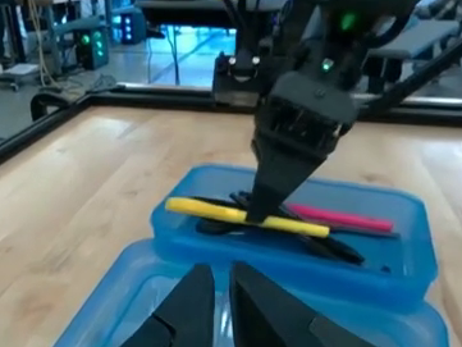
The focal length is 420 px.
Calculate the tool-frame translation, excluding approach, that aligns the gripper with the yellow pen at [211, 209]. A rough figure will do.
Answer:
Right: 18 mm and down: 71 mm
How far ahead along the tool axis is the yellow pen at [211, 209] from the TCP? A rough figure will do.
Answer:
About 235 mm
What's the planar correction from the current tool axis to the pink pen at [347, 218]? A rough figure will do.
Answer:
Right: 148 mm and down: 91 mm
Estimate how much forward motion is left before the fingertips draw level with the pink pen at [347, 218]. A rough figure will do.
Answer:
About 263 mm
